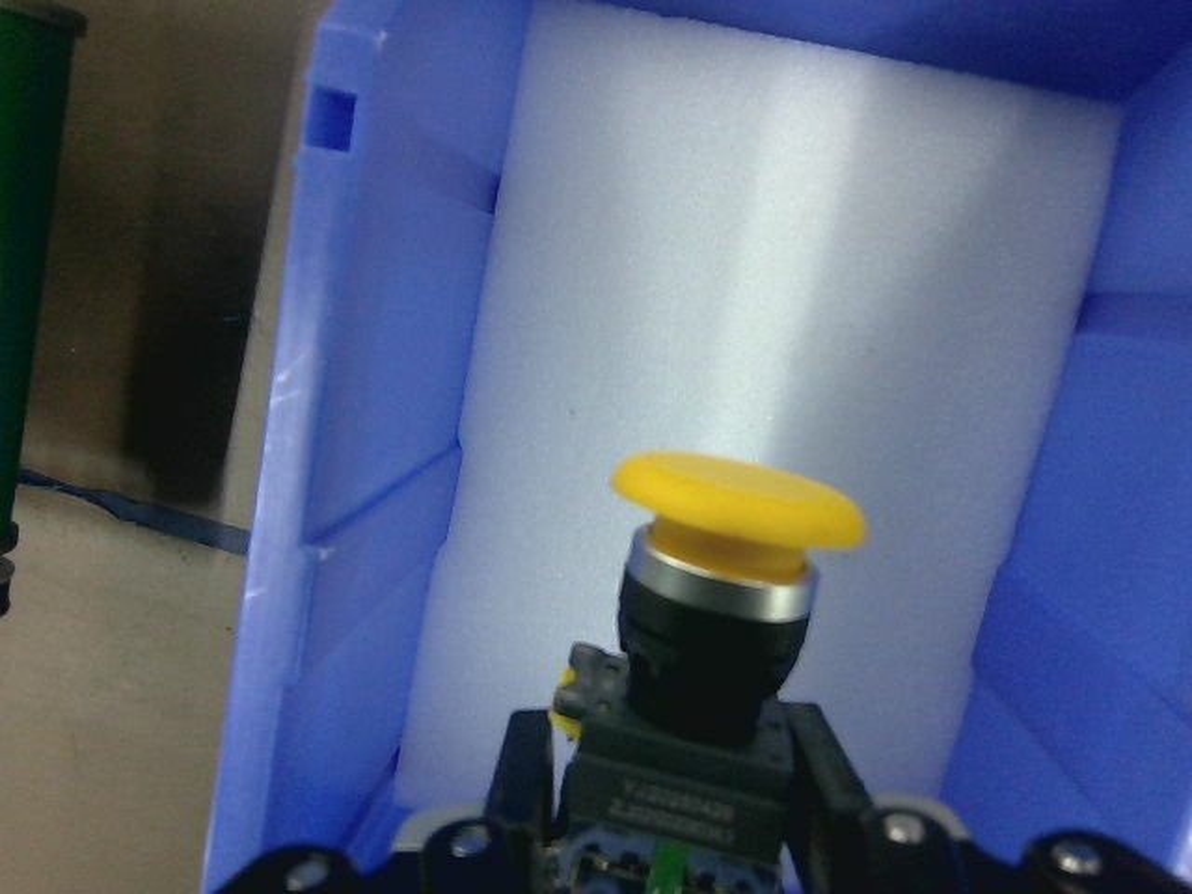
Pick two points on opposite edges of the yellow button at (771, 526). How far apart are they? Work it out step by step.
Real size ≈ 3.6 cm
Edge pixels: (628, 498), (858, 544)
Size in the image = √((858 − 628)² + (544 − 498)²) = 235 px
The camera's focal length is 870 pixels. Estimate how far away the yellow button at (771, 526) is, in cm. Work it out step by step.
Distance = focal length × real size / size in the image = 870 × 3.6 / 235 = 13.3 cm
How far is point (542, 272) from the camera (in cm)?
25.9
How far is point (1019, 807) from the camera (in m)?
0.23
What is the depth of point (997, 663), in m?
0.26
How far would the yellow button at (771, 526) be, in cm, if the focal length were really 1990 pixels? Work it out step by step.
Distance = focal length × real size / size in the image = 1990 × 3.6 / 235 = 30.5 cm
